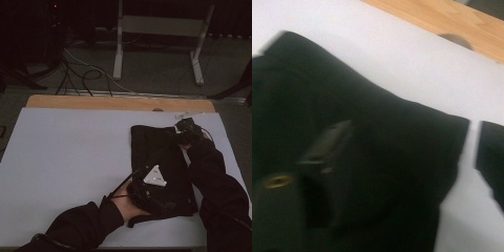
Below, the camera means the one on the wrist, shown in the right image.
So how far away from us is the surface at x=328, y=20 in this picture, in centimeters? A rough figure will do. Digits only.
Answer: 23
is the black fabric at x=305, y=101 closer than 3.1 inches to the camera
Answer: no
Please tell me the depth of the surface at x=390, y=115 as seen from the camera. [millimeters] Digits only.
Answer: 166
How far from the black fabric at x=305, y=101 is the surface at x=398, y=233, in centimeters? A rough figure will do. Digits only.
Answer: 11
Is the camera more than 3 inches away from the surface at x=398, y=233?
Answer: yes
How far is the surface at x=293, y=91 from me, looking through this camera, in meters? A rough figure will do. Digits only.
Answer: 0.18
